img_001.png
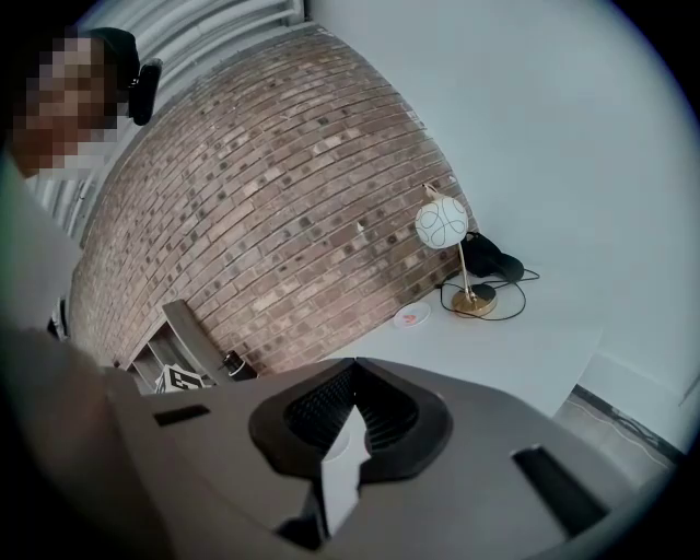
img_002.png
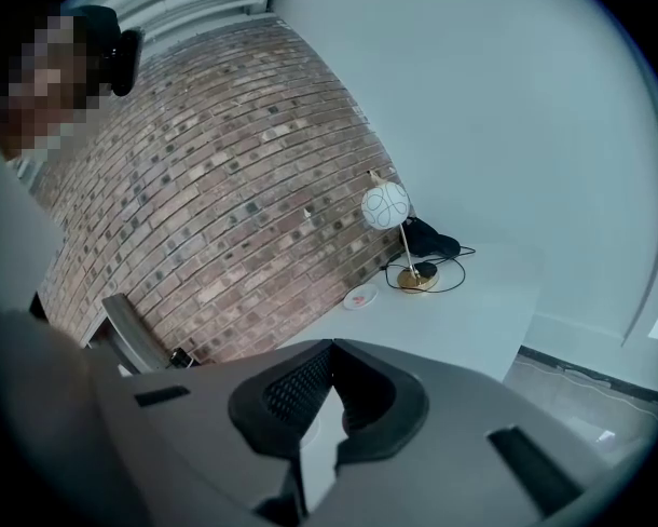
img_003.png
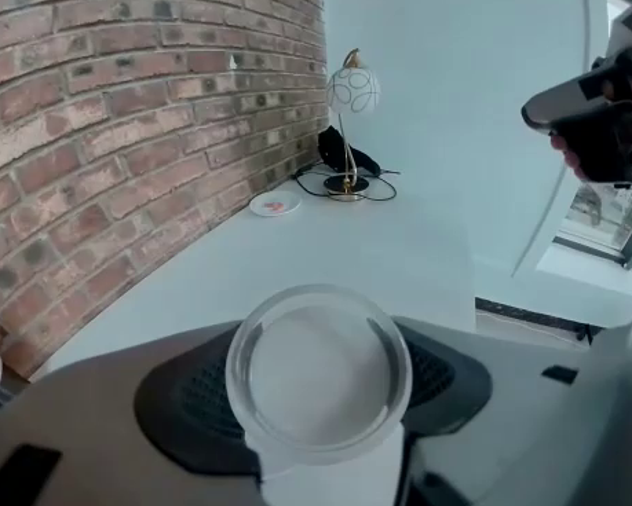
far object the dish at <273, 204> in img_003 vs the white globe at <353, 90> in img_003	The dish.
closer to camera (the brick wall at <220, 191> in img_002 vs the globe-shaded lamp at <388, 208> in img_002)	The globe-shaded lamp.
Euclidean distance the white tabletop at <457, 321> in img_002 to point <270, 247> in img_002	63.3 cm.
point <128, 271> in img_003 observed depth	34.7 cm.
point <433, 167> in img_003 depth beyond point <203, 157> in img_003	33.7 cm.
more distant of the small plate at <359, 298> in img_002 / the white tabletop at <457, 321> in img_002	The small plate.
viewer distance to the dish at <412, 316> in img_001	61.1 cm.
